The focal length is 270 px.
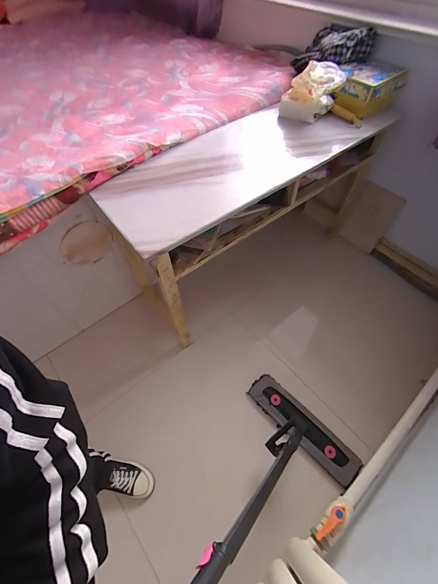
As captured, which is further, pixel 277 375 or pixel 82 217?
pixel 277 375

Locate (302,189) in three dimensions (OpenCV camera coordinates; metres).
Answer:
(0.331, -0.405, 1.055)

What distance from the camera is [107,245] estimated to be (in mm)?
1062

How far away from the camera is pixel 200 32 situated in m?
1.856

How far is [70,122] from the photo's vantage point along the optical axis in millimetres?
1028

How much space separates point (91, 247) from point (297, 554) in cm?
110.9

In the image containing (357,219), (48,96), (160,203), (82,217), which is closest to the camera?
(160,203)

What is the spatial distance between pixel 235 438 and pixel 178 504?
278 mm

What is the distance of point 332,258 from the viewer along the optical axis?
1.729 meters

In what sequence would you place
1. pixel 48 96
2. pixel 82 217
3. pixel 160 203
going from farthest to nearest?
pixel 48 96
pixel 82 217
pixel 160 203

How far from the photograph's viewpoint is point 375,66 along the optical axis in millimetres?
1025

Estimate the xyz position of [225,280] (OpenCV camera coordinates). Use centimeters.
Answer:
(5.7, -9.3, 220.4)

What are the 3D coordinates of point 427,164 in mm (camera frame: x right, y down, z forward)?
(815, -497, 1038)

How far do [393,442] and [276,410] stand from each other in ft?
1.275

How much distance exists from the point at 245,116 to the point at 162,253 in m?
0.736

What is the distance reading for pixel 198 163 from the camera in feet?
2.932

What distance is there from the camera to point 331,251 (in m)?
1.705

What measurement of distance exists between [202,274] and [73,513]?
202.3 cm

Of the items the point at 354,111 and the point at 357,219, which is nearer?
the point at 354,111

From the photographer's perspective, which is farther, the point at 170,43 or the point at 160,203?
the point at 170,43

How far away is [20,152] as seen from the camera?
94.1cm

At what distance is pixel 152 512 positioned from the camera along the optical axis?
33.62 inches

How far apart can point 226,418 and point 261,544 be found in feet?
1.690
